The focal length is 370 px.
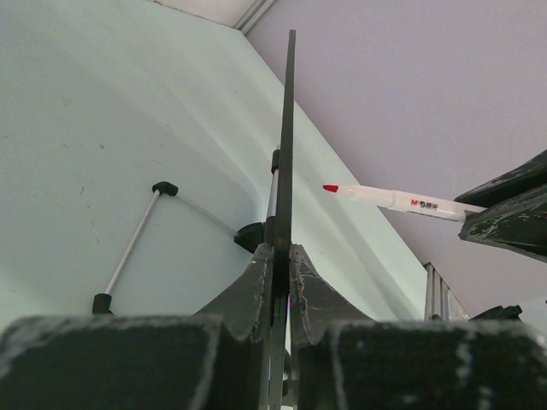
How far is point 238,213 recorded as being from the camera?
427mm

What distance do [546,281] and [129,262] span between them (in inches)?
34.86

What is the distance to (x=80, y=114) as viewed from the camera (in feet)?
1.115

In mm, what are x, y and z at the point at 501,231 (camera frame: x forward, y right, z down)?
(186, 119, 14)

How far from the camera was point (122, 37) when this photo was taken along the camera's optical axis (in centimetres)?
46.7

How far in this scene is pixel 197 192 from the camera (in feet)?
1.297

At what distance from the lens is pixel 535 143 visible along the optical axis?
2.352 ft

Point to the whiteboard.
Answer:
(290,128)

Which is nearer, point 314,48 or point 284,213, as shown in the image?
point 284,213

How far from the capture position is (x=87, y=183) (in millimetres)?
302

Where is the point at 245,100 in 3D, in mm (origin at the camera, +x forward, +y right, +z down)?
(641, -48, -182)

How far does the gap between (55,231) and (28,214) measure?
19 mm

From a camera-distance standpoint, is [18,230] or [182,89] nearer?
[18,230]

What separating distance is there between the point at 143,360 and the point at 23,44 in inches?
15.93

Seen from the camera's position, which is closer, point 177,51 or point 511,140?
point 177,51

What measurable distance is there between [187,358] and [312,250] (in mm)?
478

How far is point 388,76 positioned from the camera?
793mm

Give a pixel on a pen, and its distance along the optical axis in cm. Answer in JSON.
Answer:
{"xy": [401, 200], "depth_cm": 18.0}

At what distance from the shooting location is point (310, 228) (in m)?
0.537
